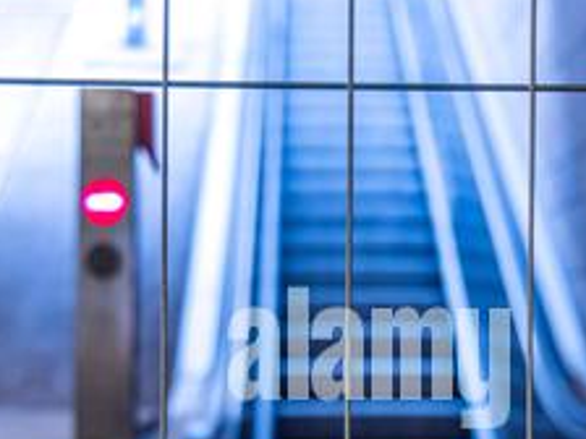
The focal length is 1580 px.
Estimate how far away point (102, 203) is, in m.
5.590
